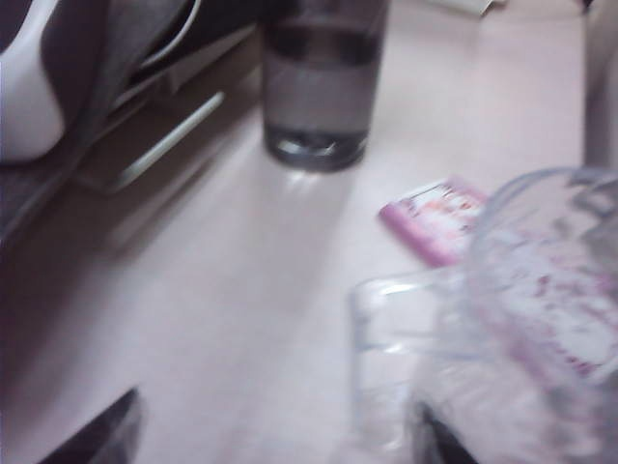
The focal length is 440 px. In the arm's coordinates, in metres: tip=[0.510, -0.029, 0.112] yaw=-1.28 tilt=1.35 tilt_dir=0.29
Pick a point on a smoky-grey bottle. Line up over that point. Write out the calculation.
Smoky-grey bottle: at (319, 81)
Where the gripper would land: below the picture
Offset right in the picture ≈ 0.008 m
Offset up in the picture ≈ 0.184 m
Picture right, in the arm's axes = (cos(yaw), sin(yaw)) = (cos(-1.28), sin(-1.28)) = (0.287, -0.958)
Picture up, in the arm's axes = (-sin(yaw), cos(yaw)) = (0.958, 0.287)
Move = offset right · picture right + offset up · picture up = 0.008 · (0.287, -0.958) + 0.184 · (0.958, 0.287) = (0.179, 0.045) m
Goal = tip + move = (0.510, -0.029) + (0.179, 0.045) = (0.689, 0.016) m
Distance to move = √(0.179² + 0.045²) = 0.185 m
Lined up before the move (within 0.02 m)? 0.185 ≥ 0.02, so no
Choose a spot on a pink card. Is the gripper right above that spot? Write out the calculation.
Pink card: at (435, 217)
Where the gripper would land: below the picture
Offset right in the picture ≈ 0.073 m
Offset up in the picture ≈ 0.140 m
Picture right, in the arm's axes = (cos(yaw), sin(yaw)) = (cos(-1.28), sin(-1.28)) = (0.287, -0.958)
Picture up, in the arm's axes = (-sin(yaw), cos(yaw)) = (0.958, 0.287)
Move = offset right · picture right + offset up · picture up = 0.073 · (0.287, -0.958) + 0.140 · (0.958, 0.287) = (0.155, -0.030) m
Goal = tip + move = (0.510, -0.029) + (0.155, -0.030) = (0.665, -0.059) m
Distance to move = √(0.155² + (-0.030)²) = 0.158 m
Lined up (within 0.02 m)? 0.158 ≥ 0.02, so no
